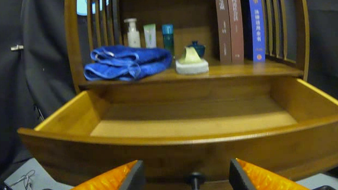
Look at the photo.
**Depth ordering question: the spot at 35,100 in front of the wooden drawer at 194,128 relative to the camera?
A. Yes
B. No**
B

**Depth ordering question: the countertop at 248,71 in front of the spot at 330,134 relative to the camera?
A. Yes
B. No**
B

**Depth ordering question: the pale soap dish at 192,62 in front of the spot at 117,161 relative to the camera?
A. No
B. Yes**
A

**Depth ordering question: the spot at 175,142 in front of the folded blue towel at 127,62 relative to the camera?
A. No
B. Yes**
B

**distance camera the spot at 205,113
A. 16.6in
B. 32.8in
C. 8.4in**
A

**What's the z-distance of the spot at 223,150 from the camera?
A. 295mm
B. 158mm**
B

